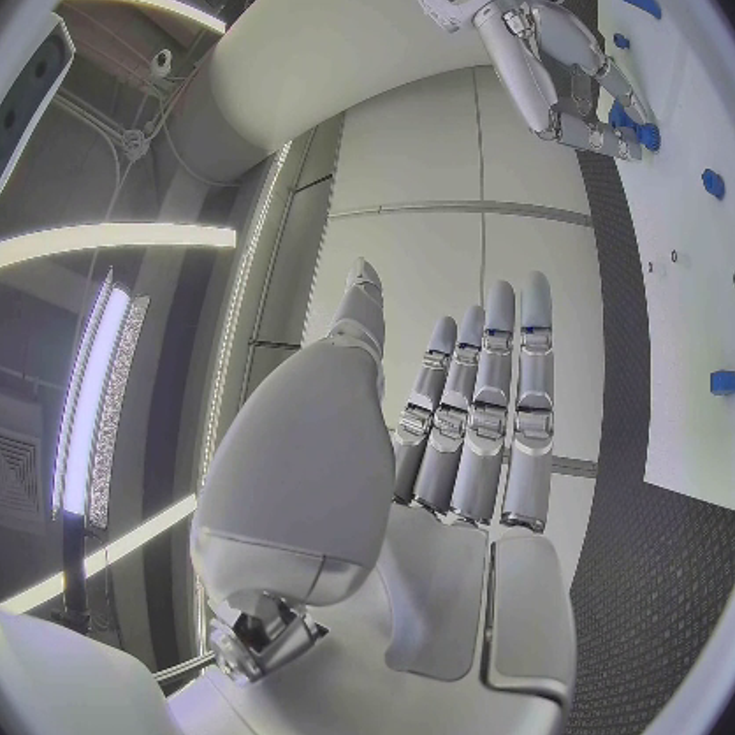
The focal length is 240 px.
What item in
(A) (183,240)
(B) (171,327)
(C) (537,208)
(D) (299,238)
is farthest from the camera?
(D) (299,238)

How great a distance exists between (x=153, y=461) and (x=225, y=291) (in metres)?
1.166

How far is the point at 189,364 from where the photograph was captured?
1.522 m

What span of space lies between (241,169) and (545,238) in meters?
2.063

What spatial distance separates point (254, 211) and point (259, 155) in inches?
14.12

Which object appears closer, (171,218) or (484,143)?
(484,143)

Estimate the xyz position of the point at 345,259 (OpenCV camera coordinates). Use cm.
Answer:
(-11.7, -46.6, 122.7)

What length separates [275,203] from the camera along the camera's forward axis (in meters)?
1.807

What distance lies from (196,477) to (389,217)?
1793 millimetres

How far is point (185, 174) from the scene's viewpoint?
125.9cm

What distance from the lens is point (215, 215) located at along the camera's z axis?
1.572m

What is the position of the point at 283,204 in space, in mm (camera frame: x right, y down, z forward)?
(-754, -1186, 1897)

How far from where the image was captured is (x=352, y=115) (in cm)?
134.5

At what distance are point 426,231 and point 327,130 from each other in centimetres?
166.1

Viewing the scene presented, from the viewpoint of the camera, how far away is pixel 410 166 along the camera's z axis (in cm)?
111.9

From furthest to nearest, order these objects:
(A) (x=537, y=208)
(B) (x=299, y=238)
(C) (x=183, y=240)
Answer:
(B) (x=299, y=238), (C) (x=183, y=240), (A) (x=537, y=208)

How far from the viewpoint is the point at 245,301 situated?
1.701 m

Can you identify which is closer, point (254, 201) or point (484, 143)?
point (484, 143)

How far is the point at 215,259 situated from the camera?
1605mm

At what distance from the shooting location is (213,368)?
1.415 meters

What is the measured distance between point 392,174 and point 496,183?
55.6 cm

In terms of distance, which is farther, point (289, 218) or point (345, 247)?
point (289, 218)

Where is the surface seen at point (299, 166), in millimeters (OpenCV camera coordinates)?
(-656, -1582, 1964)
